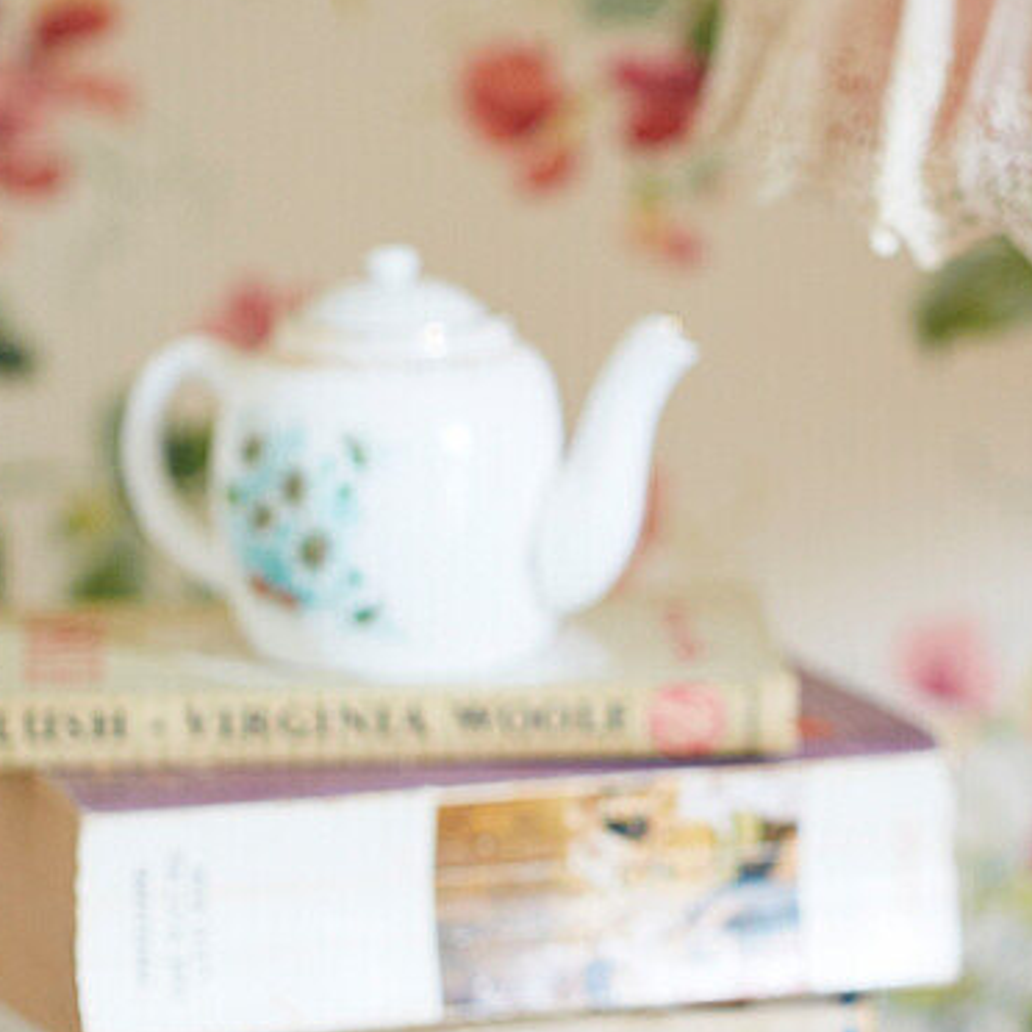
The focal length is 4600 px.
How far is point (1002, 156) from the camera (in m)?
0.924
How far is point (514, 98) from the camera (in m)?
1.239
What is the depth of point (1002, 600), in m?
1.239
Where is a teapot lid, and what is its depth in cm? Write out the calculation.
Pixel: (395, 314)
Endpoints: (284, 323), (503, 317)
Apparent span = √((503 - 284)² + (323 - 317)²) = 219 px
Actual span ≈ 4.8 cm
Distance = focal length · actual span / apparent span = 4600 · 4.8 / 219 = 100.8 cm
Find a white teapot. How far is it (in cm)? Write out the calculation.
Pixel: (400, 478)
Endpoints: (126, 484), (645, 470)
Apparent span = √((645 - 126)² + (484 - 470)²) = 519 px
Actual span ≈ 11.3 cm
Distance = focal length · actual span / apparent span = 4600 · 11.3 / 519 = 100.2 cm
